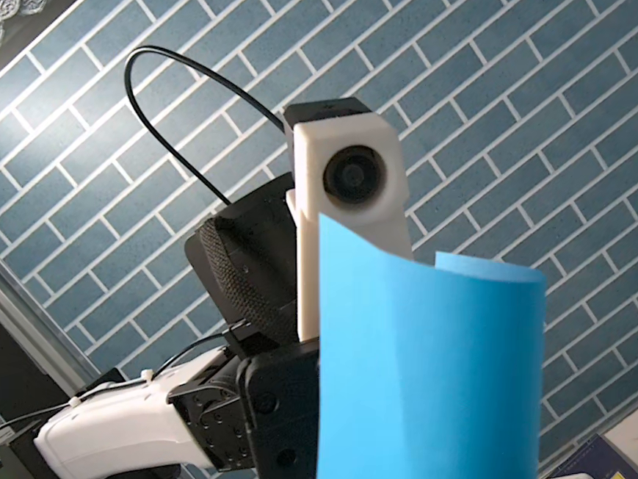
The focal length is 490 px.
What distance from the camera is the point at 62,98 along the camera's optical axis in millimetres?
737

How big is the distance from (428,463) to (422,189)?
0.597m

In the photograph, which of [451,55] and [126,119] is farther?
[126,119]

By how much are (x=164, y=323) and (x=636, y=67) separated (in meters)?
0.723

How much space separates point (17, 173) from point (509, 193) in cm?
64.5

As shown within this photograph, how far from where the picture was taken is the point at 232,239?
258mm

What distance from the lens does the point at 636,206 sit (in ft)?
1.972

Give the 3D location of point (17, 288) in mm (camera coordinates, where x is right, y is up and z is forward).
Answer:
(-382, -62, 797)

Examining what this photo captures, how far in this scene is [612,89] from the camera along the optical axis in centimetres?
58.8

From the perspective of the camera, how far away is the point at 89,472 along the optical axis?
0.426m

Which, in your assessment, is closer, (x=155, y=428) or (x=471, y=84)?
(x=155, y=428)

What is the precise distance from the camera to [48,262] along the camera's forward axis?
2.571 ft

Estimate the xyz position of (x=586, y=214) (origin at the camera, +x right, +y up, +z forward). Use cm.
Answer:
(37.1, 3.2, 61.8)

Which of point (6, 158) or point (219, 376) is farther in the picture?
point (6, 158)

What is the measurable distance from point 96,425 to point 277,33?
465 mm

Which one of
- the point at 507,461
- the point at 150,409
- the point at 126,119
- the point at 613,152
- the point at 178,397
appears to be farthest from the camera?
the point at 126,119

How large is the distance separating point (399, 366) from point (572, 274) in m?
0.641

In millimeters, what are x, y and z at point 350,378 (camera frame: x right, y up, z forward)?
(9, -30, 117)

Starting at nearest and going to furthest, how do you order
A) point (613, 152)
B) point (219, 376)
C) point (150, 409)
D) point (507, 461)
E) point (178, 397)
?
1. point (507, 461)
2. point (219, 376)
3. point (178, 397)
4. point (150, 409)
5. point (613, 152)

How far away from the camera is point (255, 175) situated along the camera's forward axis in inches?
27.74

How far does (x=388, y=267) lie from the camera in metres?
0.095

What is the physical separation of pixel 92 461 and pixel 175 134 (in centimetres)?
40.7

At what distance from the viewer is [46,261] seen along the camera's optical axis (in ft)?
2.573
